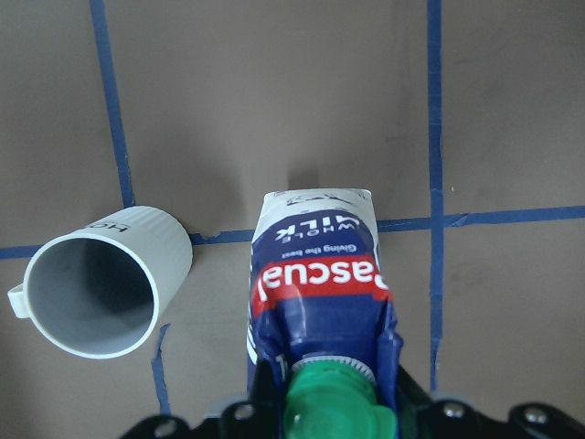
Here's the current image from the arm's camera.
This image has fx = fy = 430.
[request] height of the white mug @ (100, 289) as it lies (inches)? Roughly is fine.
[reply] I'd say 4 inches.
